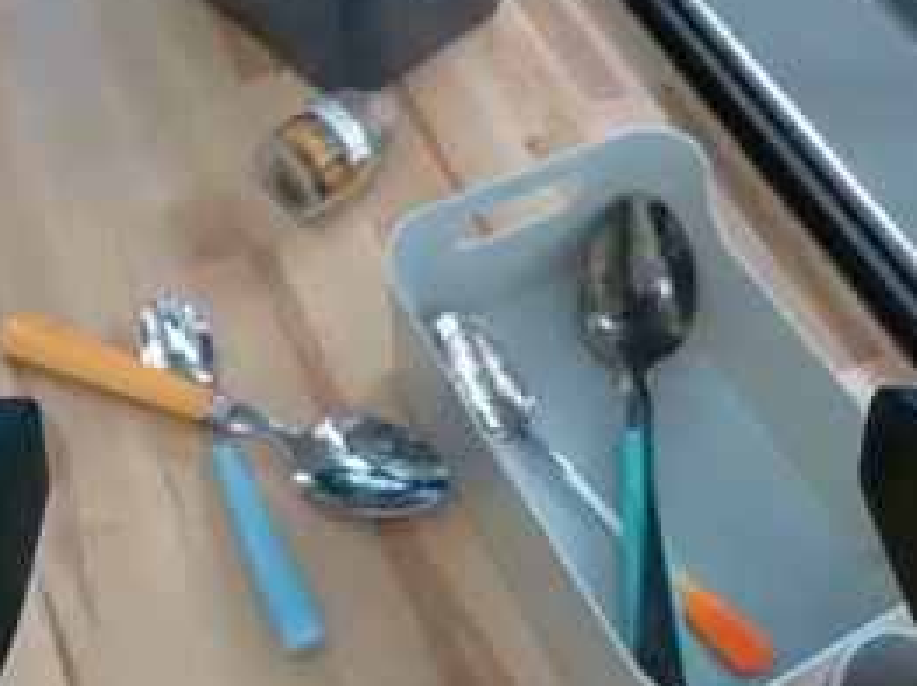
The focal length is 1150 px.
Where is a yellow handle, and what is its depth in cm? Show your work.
Location: (43, 344)
Edges: (2, 331), (212, 400)
Span in the image = √((212 − 2)² + (400 − 331)²) = 221 px
Physical span ≈ 9.1 cm
Distance = focal length × physical span ÷ span in the image = 1150 × 9.1 ÷ 221 = 47.4 cm
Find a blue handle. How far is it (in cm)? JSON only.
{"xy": [278, 579], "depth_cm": 40.2}
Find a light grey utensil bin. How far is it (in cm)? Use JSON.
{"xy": [757, 421], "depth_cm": 45.5}
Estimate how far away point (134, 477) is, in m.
0.434
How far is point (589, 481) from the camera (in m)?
0.438
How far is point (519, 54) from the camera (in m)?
0.580
